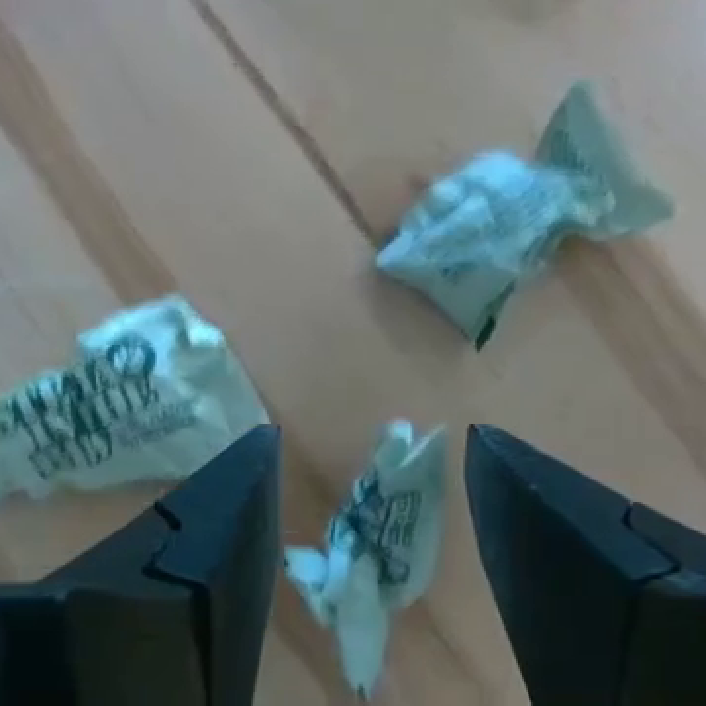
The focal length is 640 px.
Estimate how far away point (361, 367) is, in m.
0.12
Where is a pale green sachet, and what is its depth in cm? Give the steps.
Pixel: (491, 222)
Edge pixels: (423, 289), (624, 149)
Size in the image = √((624 - 423)² + (289 - 149)²) = 245 px
True size ≈ 4.1 cm
Depth = focal length · true size / size in the image = 640 · 4.1 / 245 = 10.7 cm
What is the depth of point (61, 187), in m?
0.12
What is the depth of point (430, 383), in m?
0.12
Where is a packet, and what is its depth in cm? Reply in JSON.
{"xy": [124, 418], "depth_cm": 11.0}
